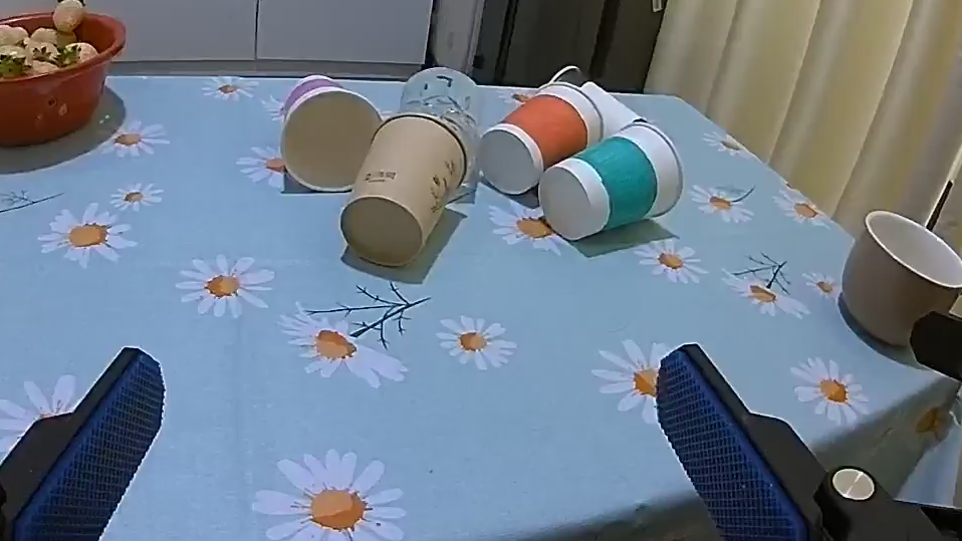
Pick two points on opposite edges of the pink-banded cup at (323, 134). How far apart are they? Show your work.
Physical size ≈ 7.5 cm
Endpoints: (300, 183), (345, 88)
Size in pixels = sqrt((345 - 300)^2 + (183 - 88)^2) = 105 px
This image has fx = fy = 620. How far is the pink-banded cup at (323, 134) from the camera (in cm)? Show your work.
Depth = focal length * physical size / size in pixels = 620 * 7.5 / 105 = 44.3 cm
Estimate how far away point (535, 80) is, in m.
1.391
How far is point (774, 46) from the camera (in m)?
1.076
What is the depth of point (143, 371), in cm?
9.5
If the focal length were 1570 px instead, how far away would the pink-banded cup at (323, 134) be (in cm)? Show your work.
Depth = focal length * physical size / size in pixels = 1570 * 7.5 / 105 = 112.1 cm
